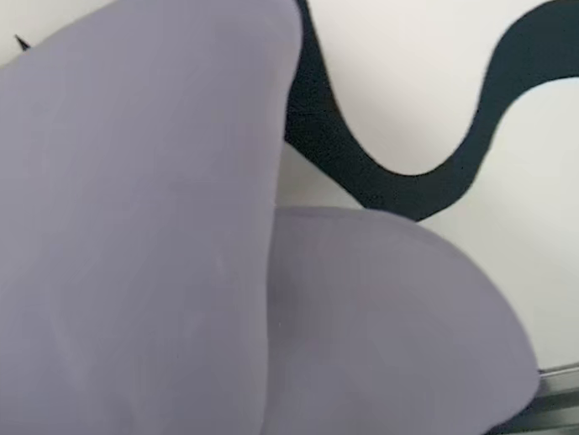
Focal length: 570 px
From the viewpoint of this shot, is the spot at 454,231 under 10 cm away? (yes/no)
No.
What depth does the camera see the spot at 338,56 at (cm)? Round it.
22 cm.
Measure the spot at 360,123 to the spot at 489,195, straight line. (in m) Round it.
0.07 m.
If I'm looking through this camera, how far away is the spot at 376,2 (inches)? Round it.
8 in.
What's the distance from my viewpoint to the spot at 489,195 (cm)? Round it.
27 cm.
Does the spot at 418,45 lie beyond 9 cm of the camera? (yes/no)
Yes.
